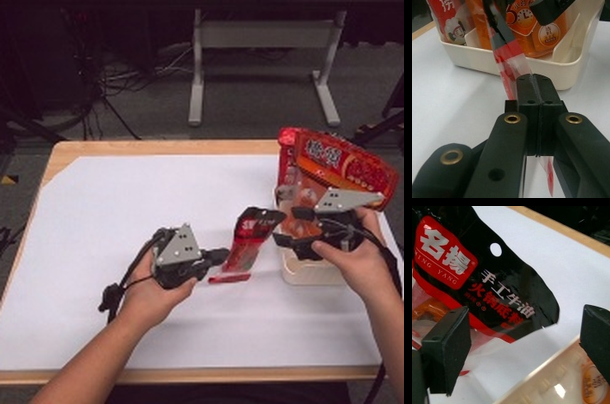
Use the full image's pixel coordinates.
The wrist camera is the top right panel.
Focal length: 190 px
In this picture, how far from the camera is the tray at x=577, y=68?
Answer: 224 mm
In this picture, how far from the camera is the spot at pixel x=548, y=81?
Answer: 116 mm
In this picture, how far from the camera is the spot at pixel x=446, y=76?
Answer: 313 mm
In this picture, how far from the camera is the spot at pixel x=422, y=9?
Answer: 2316 mm
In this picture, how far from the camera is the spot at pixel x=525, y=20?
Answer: 268 mm
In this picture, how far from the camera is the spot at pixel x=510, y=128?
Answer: 73 mm
